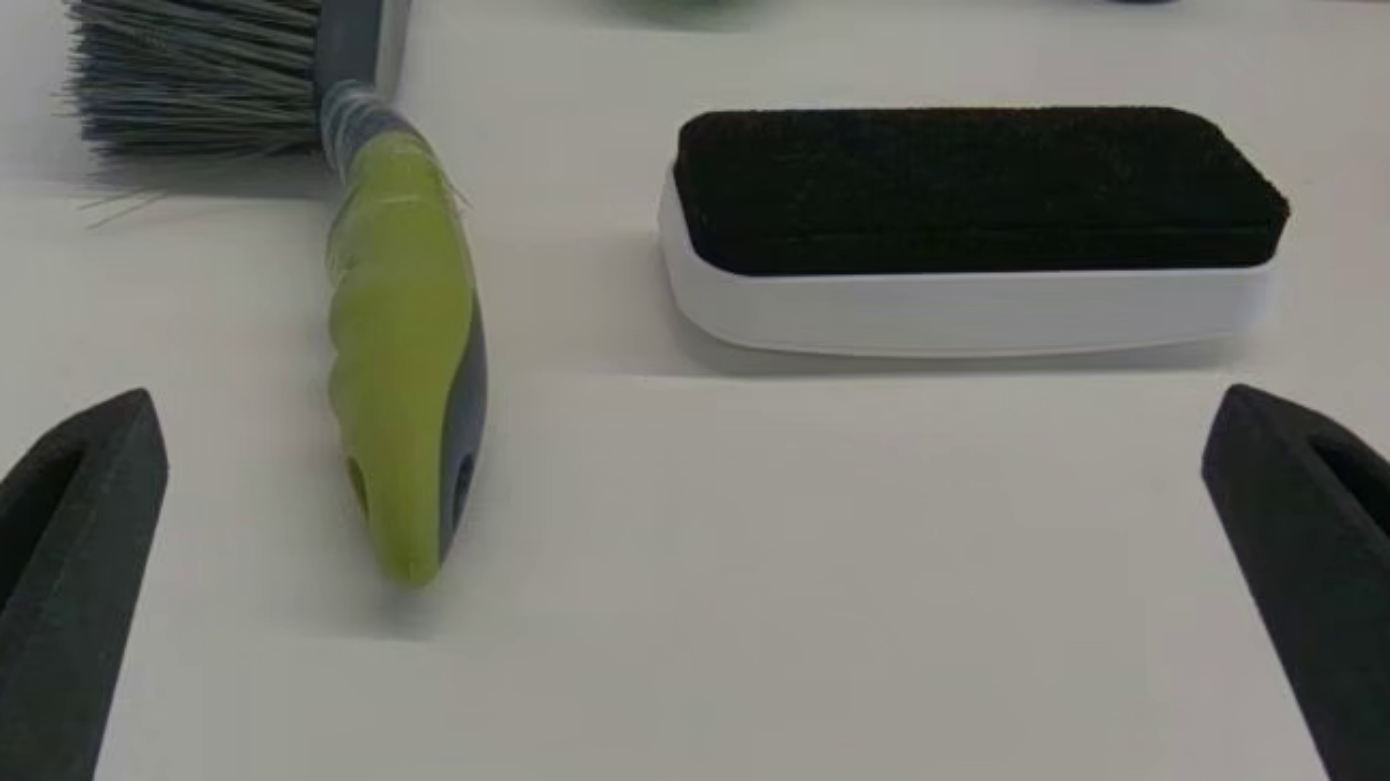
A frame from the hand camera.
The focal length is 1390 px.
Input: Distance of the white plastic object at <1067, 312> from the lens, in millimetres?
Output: about 289 mm
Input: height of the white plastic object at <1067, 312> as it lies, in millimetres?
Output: about 18 mm
